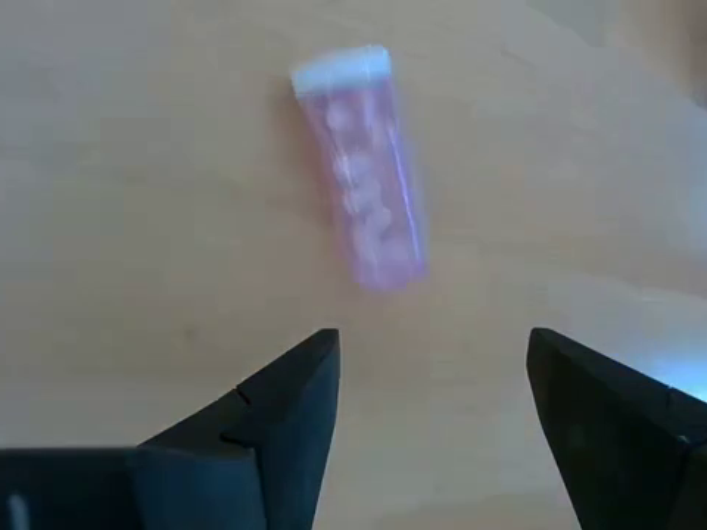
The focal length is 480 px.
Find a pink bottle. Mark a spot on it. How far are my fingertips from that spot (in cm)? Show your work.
Where the fingertips would meet: at (431, 352), depth ≈ 11.0 cm
Pink bottle: at (360, 167), depth ≈ 14.8 cm
Forward = object depth - fingertip depth = 14.8 - 11.0 = 3.8 cm
Right of the fingertips ≈ -1.9 cm
Down from the fingertips ≈ -5.1 cm
Straight-line distance = √(forward² + right² + down²) = √(3.8² + (-1.9)² + (-5.1)²) = 6.6 cm
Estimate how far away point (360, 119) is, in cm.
14.5
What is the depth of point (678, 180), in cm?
23.5
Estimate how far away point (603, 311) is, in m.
0.216
